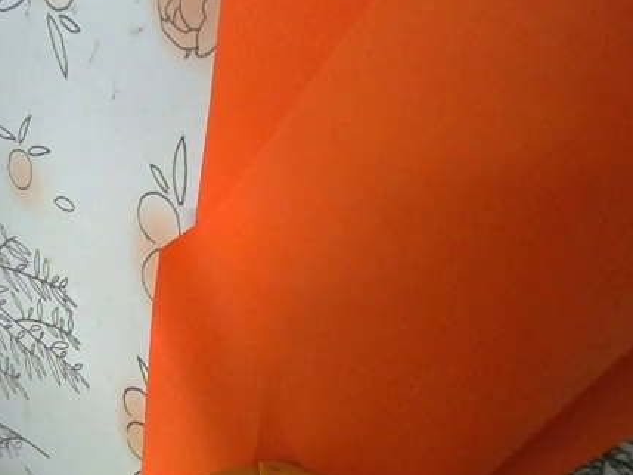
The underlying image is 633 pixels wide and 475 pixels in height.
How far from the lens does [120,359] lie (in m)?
0.105

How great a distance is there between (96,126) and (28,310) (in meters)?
0.050

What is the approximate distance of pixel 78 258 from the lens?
0.106 meters

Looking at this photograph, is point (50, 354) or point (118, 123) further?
point (50, 354)

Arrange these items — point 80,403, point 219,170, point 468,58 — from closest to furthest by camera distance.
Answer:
point 468,58 → point 219,170 → point 80,403

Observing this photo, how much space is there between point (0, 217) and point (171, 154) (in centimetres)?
5.6

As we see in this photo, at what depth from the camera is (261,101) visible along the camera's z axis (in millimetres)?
77

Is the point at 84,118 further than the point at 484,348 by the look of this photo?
Yes

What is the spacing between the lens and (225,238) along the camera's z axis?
8.4cm

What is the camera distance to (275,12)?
7.3cm

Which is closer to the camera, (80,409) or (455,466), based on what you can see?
(455,466)

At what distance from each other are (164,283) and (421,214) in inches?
1.79

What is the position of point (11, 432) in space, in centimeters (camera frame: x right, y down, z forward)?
(-7.9, 5.0, 13.9)

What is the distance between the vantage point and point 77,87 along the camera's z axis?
9.5cm

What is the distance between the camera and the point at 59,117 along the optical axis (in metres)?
0.100

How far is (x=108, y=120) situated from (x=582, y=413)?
78mm

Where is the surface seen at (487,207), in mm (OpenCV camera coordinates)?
(18, -3, 64)

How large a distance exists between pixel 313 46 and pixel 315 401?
0.047 m

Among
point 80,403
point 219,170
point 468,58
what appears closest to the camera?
point 468,58

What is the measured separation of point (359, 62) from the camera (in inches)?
2.70

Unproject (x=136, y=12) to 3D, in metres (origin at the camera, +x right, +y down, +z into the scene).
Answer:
(-0.026, -0.033, 0.085)

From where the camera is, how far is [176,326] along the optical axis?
0.094 metres

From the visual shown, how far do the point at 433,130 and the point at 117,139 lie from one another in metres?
0.053
